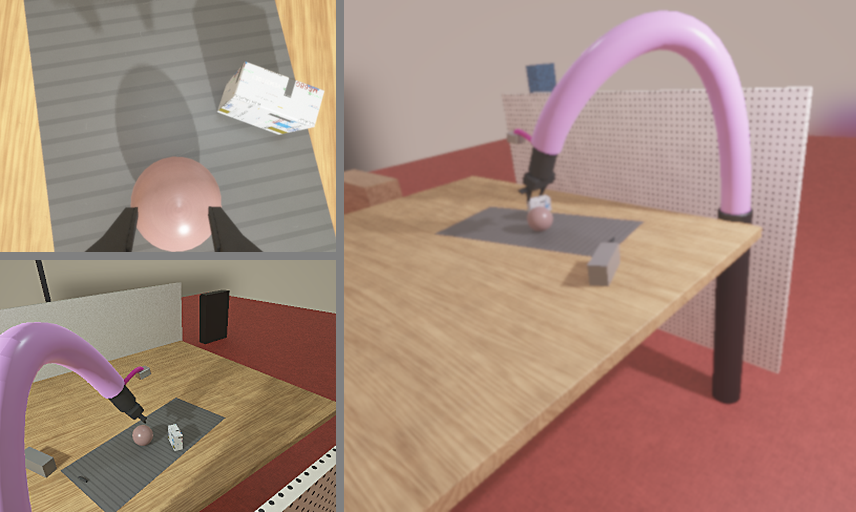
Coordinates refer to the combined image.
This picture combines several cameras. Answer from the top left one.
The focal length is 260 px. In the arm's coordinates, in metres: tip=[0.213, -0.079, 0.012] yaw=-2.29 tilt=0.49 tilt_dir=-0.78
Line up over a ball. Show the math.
Ball: pixel (175, 202)
Where the gripper would land: (171, 203)
Error right in the picture ≈ 0.002 m
Error up in the picture ≈ 0.001 m
Picture right, in the arm's axes = (cos(yaw), sin(yaw)) = (cos(-2.29), sin(-2.29)) = (-0.659, -0.752)
Picture up, in the arm's axes = (-sin(yaw), cos(yaw)) = (0.752, -0.659)
Move = error right * picture right + error up * picture up = 0.002 * (-0.659, -0.752) + 0.001 * (0.752, -0.659) = (-0.001, -0.002) m
New position = tip + move = (0.213, -0.079) + (-0.001, -0.002) = (0.212, -0.081) m
Distance to move = sqrt((-0.001)^2 + (-0.002)^2) = 0.002 m
Lined up before the move (within 0.02 m)? 0.002 < 0.02, so yes
